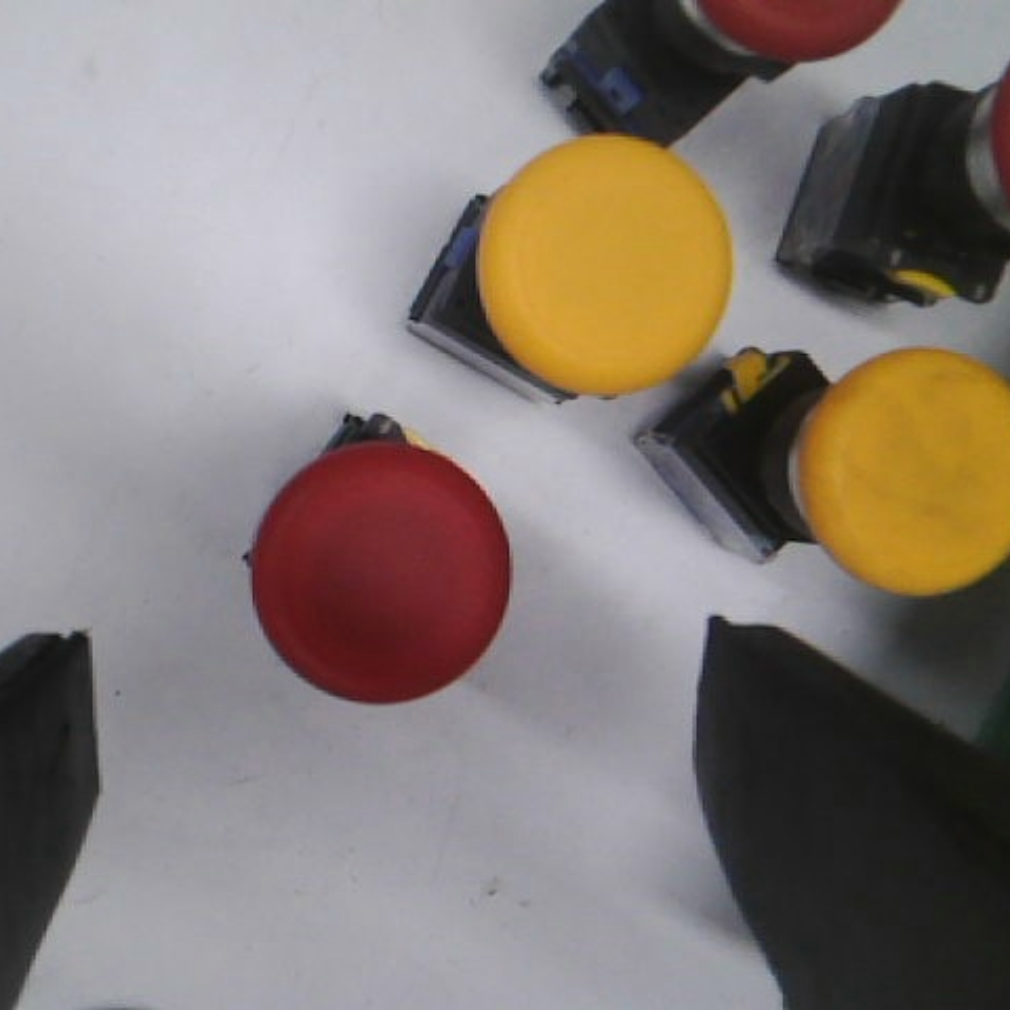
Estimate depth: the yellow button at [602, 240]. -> Approximately 150 mm.
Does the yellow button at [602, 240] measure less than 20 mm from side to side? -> No.
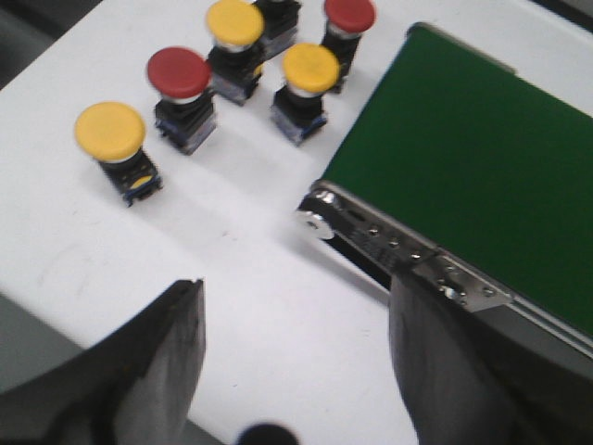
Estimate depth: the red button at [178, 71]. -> Approximately 281 mm.
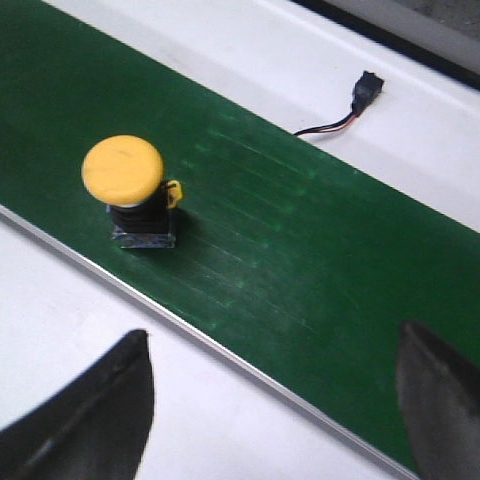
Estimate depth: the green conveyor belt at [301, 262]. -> Approximately 302 mm.
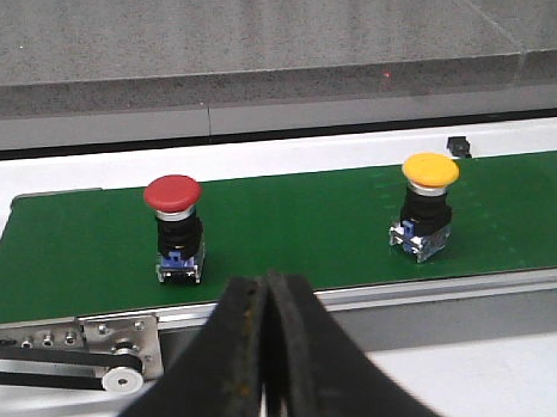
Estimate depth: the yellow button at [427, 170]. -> Approximately 414 mm.
